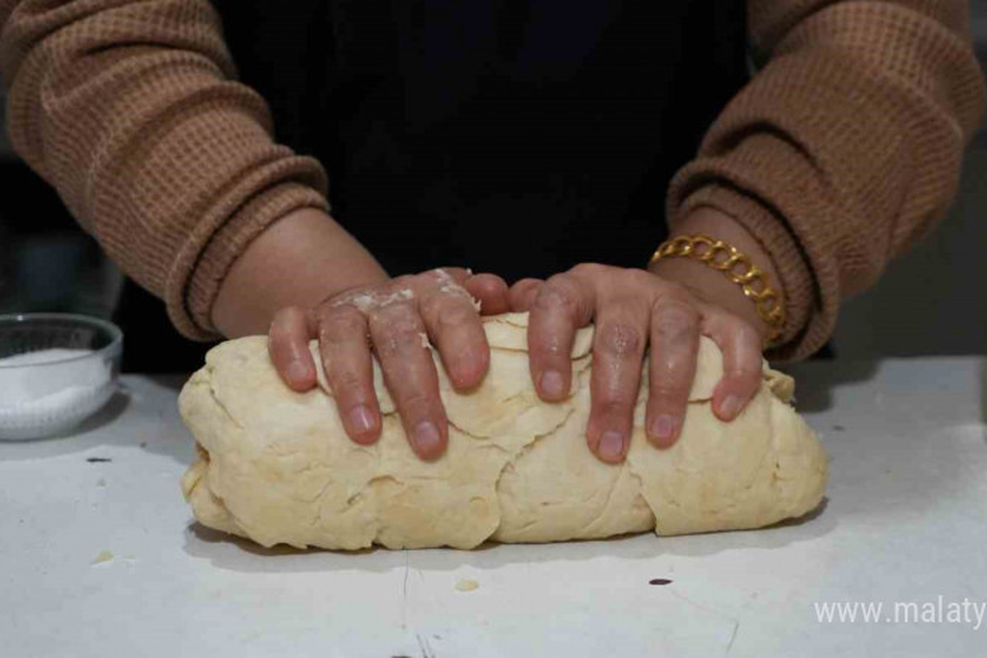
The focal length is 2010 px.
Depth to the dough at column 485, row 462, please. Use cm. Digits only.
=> 82.3
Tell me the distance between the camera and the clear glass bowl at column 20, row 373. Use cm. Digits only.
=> 92.9
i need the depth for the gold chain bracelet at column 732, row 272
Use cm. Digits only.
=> 92.7
